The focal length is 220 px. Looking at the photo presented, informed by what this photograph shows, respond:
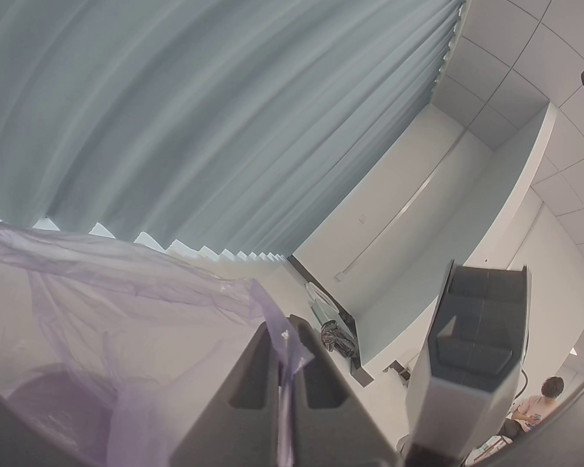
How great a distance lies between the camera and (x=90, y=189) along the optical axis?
434 millimetres

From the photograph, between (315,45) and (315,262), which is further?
(315,262)

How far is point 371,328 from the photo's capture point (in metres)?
1.937

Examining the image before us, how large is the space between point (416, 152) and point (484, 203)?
3.421 feet

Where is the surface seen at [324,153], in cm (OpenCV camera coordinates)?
(20.2, -48.3, 129.8)

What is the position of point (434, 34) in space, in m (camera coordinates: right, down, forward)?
(1.034, -1.345, 1.042)

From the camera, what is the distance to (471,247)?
1.360 m

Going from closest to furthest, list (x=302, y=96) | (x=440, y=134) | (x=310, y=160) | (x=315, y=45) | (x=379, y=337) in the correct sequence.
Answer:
(x=315, y=45) < (x=302, y=96) < (x=310, y=160) < (x=379, y=337) < (x=440, y=134)

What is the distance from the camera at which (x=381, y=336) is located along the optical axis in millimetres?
1635

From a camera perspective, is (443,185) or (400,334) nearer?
(400,334)

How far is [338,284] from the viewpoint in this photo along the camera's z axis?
2.617 meters

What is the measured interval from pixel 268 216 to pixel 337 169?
2.245ft

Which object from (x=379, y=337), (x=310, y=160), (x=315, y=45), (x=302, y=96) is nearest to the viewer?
(x=315, y=45)

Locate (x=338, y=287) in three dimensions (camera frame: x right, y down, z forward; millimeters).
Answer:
(551, 636, 2619)

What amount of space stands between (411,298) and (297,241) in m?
1.293

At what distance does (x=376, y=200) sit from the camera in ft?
8.187

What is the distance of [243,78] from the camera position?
0.544 m

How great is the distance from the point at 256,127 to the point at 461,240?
5.964 feet

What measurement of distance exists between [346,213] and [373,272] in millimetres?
754

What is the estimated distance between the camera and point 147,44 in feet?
1.064

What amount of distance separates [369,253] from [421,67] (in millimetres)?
1938

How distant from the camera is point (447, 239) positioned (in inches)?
75.73
